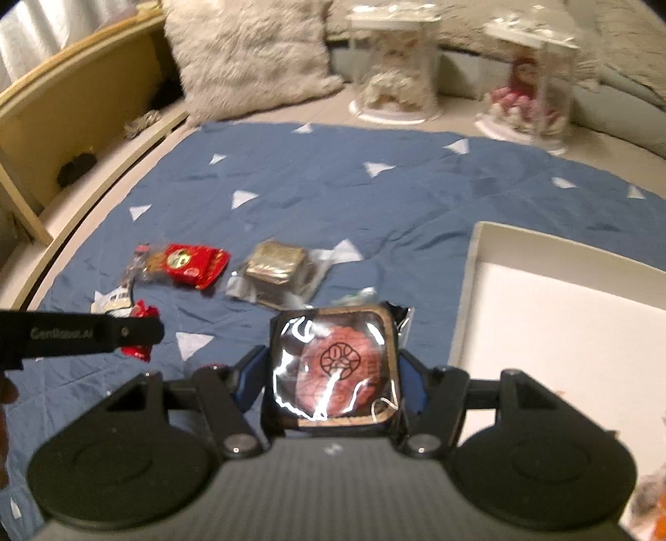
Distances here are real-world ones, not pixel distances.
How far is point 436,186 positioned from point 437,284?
151mm

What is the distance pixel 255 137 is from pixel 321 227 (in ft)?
0.89

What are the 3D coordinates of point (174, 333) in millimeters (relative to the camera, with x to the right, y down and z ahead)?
(-164, 52, 284)

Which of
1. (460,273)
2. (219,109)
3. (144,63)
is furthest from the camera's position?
(144,63)

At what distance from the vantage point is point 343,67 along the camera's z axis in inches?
25.24

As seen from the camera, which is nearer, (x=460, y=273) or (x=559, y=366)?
(x=559, y=366)

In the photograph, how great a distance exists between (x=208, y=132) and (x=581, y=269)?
649 millimetres

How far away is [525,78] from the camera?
0.40 metres

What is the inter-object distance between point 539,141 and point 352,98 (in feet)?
1.40

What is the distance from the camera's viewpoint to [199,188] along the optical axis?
1.373 feet

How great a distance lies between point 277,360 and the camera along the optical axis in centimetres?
12.5

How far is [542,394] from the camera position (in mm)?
69

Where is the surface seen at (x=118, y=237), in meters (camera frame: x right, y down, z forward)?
(-0.318, -0.067, 0.372)

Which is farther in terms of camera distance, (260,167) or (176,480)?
(260,167)

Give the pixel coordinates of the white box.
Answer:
(479, 258)

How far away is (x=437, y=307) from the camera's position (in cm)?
27.6

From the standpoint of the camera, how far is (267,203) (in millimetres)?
388

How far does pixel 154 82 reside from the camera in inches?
27.75
